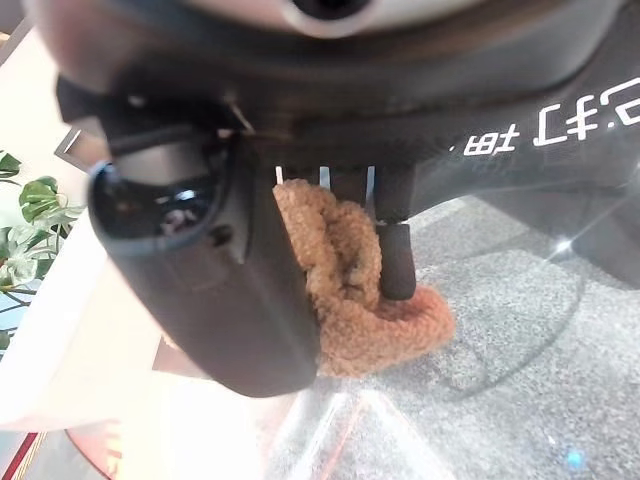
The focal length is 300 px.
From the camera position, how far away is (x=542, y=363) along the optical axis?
38.3 centimetres

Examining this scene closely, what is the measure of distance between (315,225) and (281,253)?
35mm

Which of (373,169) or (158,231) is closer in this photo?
(158,231)

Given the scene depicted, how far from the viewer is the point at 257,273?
0.054 meters

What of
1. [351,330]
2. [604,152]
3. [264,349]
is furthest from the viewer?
[604,152]

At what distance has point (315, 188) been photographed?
108 millimetres

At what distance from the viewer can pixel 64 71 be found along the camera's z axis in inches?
1.71

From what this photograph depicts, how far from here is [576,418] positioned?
0.339 m

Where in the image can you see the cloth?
[352, 300]

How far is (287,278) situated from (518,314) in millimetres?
467

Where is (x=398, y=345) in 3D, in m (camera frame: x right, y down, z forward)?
(0.025, 0.031, 0.095)

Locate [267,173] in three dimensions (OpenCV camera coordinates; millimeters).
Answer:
(-11, -16, 63)

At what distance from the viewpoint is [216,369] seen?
0.067 m

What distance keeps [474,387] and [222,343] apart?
0.457 meters

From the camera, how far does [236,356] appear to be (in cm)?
6.5

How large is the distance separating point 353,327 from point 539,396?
0.420 meters

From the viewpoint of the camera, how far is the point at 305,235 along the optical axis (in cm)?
9.2

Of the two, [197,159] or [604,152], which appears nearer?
[197,159]
